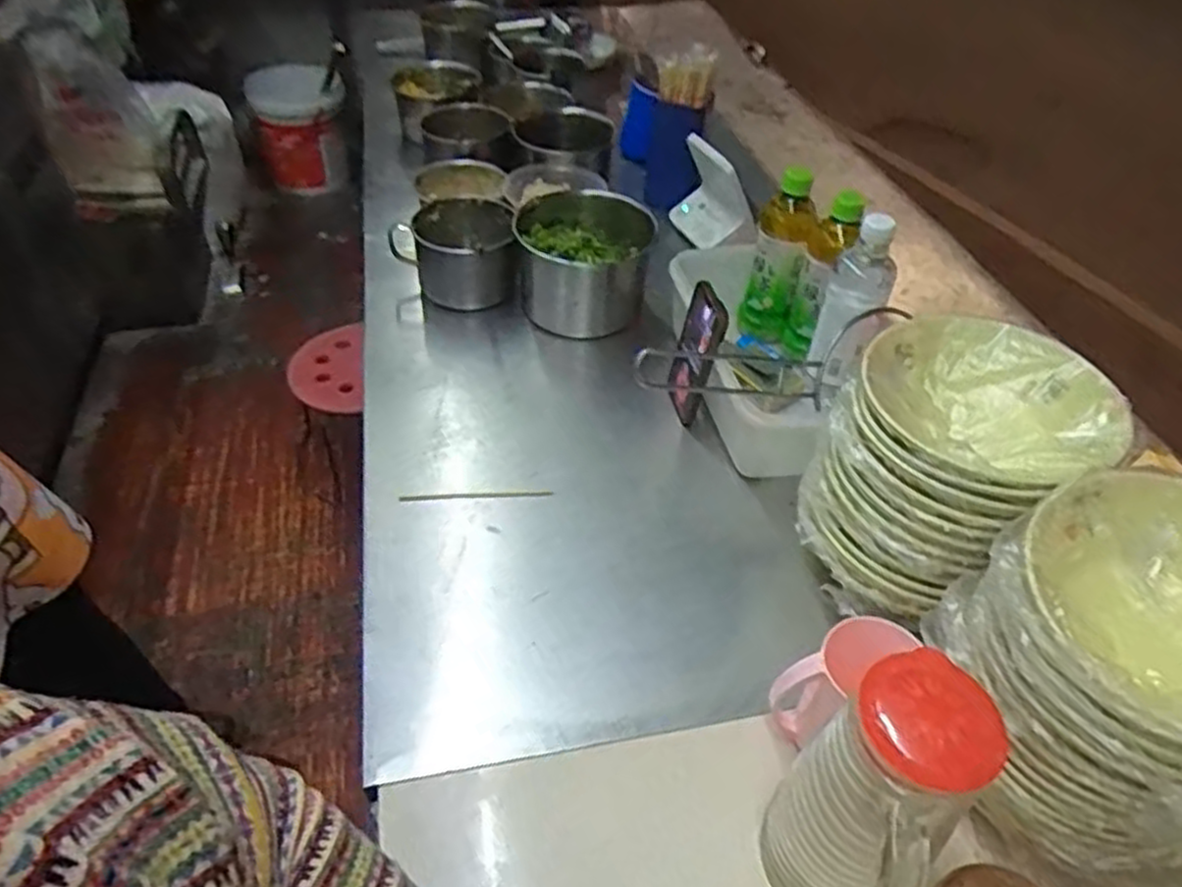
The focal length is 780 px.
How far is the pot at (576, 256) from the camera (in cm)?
100.6
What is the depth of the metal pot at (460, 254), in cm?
100.0
